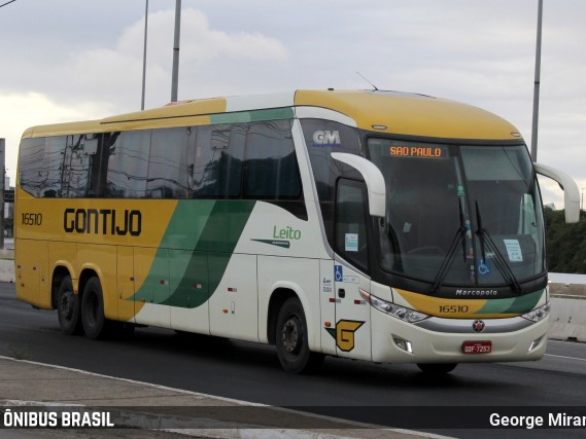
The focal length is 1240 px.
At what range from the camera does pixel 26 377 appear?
1351 centimetres

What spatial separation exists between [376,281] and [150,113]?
6.59m

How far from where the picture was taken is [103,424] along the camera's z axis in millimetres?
10914

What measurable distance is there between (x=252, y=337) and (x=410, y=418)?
17.1 ft

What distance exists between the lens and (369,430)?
10214 millimetres

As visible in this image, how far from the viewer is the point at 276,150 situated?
638 inches

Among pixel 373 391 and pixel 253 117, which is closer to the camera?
pixel 373 391

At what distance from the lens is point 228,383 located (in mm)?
14590

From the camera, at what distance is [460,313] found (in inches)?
562

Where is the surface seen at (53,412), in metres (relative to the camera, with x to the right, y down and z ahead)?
(-2.17, 1.75, 11.19)

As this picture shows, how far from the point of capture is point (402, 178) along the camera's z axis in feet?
48.0

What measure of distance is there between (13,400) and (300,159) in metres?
5.51

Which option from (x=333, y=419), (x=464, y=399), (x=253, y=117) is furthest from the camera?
(x=253, y=117)

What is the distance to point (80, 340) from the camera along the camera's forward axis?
20437mm

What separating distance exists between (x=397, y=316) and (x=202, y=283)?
435 centimetres

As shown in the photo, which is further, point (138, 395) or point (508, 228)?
point (508, 228)

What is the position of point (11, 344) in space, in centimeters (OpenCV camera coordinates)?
(-427, 191, 1884)

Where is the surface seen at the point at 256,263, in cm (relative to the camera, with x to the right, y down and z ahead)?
(-48, 59, 1654)

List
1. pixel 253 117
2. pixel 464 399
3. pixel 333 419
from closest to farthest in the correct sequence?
pixel 333 419
pixel 464 399
pixel 253 117

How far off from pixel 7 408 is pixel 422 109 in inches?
260

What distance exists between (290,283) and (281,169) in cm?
149

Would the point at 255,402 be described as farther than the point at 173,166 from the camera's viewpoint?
No

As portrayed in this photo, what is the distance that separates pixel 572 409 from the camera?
42.2 feet
